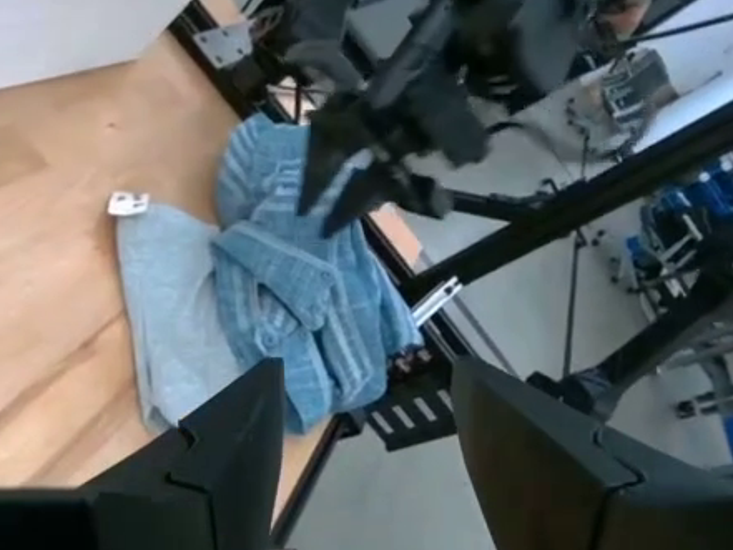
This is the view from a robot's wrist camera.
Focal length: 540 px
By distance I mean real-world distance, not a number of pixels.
distance between point (577, 442) and point (90, 389): 417 mm
distant one of point (280, 376), point (434, 484): Point (434, 484)
sensor-to-point (423, 42) distance: 407 mm
